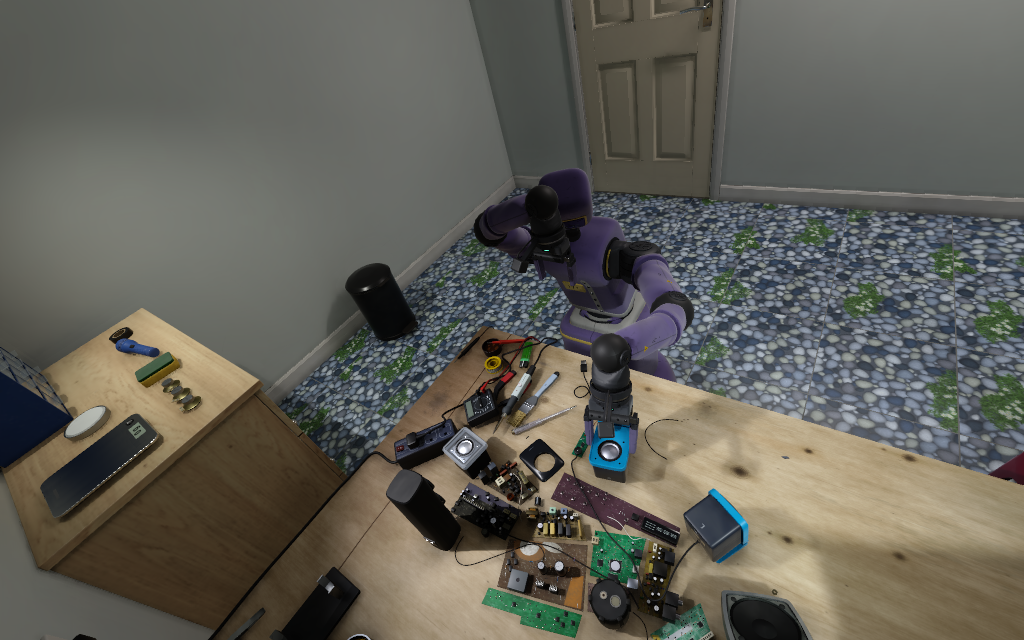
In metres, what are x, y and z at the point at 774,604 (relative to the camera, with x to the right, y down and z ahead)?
(0.351, 0.381, 0.567)

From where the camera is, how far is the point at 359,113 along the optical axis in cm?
223.3

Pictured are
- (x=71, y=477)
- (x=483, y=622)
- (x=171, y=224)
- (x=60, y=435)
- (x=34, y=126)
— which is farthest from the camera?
(x=171, y=224)

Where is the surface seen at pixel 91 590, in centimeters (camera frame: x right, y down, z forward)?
(-88.3, 56.8, 89.0)

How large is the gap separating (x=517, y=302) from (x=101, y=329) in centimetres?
175.3

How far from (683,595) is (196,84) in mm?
2248

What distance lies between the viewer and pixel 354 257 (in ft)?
7.876

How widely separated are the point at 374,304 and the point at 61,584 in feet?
4.940

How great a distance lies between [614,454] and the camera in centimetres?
75.0

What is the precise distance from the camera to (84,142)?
4.757 feet

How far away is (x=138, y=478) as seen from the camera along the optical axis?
927mm

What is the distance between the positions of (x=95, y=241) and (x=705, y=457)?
2.070 meters

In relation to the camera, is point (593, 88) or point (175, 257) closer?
point (175, 257)

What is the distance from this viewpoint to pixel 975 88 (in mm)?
1744

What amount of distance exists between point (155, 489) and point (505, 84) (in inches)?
113.81

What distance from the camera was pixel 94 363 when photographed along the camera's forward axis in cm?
134.9

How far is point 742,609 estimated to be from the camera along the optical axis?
568 millimetres

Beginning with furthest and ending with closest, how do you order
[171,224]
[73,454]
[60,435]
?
[171,224] > [60,435] > [73,454]

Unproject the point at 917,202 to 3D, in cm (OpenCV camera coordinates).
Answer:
(199.6, -57.8, 208.5)

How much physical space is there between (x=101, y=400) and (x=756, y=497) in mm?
1627

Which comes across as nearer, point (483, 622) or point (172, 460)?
point (483, 622)

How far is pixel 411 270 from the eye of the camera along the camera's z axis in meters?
2.746
